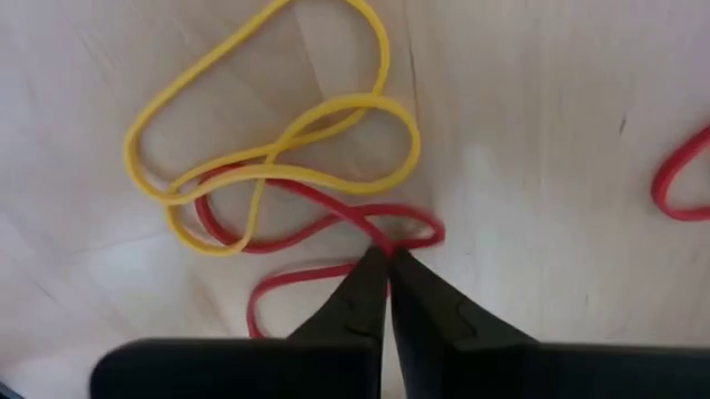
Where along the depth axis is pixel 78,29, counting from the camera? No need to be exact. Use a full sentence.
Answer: Pixel 78,29 lies at roughly 7 centimetres from the camera.
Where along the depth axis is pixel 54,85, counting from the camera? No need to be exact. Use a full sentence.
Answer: Pixel 54,85 lies at roughly 8 centimetres from the camera.
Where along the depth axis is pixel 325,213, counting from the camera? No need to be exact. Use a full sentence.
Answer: Pixel 325,213 lies at roughly 10 centimetres from the camera.
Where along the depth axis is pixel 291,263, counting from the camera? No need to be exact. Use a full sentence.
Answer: Pixel 291,263 lies at roughly 11 centimetres from the camera.
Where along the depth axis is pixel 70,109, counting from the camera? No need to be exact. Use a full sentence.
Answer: Pixel 70,109 lies at roughly 8 centimetres from the camera.
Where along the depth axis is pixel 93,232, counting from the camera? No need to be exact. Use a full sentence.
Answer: Pixel 93,232 lies at roughly 11 centimetres from the camera.
